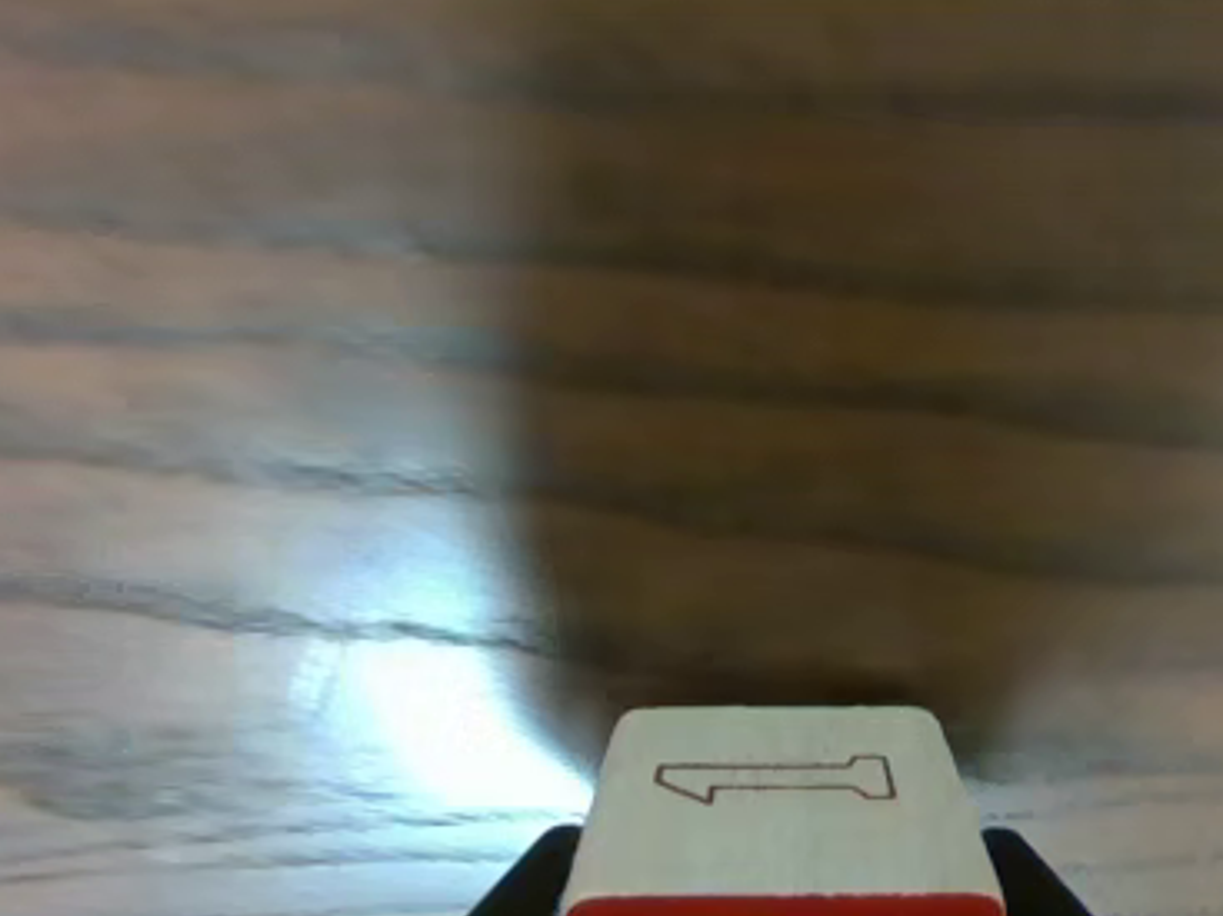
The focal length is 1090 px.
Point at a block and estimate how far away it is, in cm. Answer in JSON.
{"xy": [784, 897], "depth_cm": 7.3}
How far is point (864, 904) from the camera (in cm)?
7.3
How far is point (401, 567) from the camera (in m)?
0.097
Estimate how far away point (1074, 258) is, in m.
0.090
